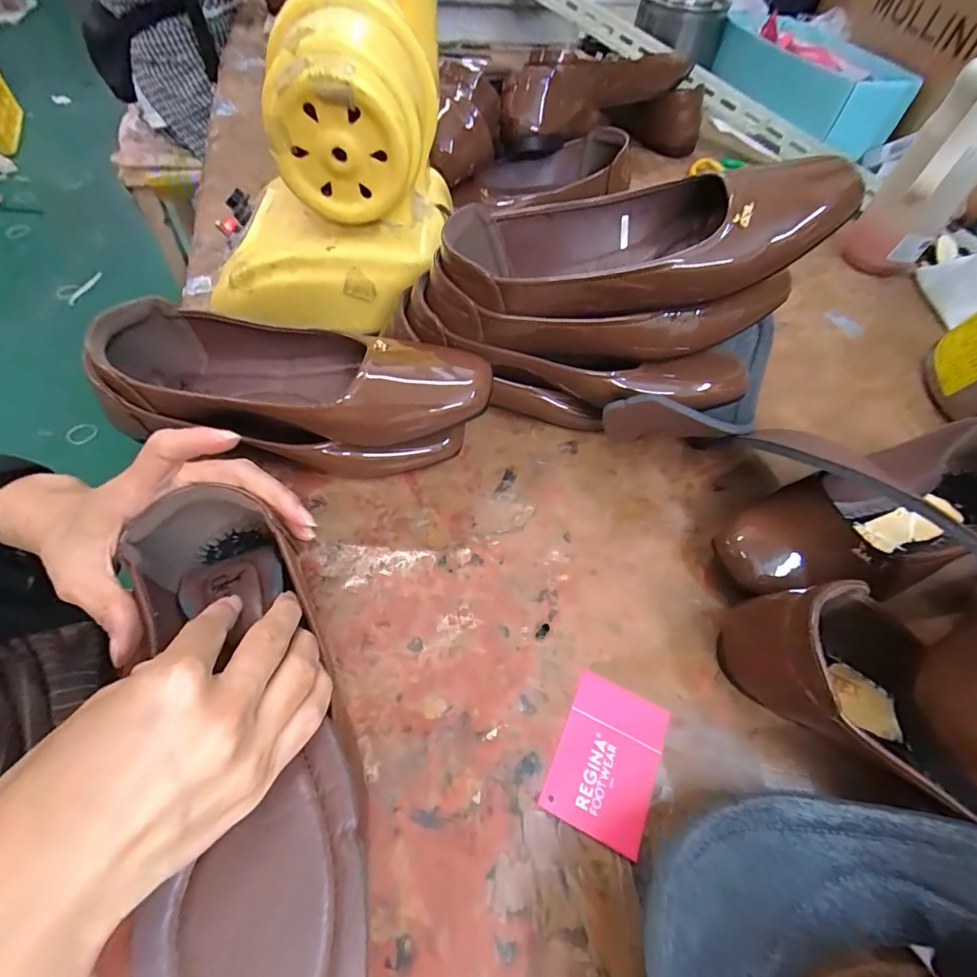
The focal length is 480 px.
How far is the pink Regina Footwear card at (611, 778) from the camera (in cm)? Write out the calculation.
Edges: (634, 693), (586, 835)
Physical size parallel to the image plane ≈ 8.1 cm
Size in the image = √((634 - 586)² + (835 - 693)²) = 150 px
Distance = focal length × physical size / size in the image = 480 × 8.1 / 150 = 25.9 cm
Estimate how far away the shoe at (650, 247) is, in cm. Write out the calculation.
Edges: (436, 260), (862, 202)
Physical size parallel to the image plane ≈ 27.8 cm
Size in the image = √((862 - 436)² + (260 - 202)²) = 430 px
Distance = focal length × physical size / size in the image = 480 × 27.8 / 430 = 31.0 cm
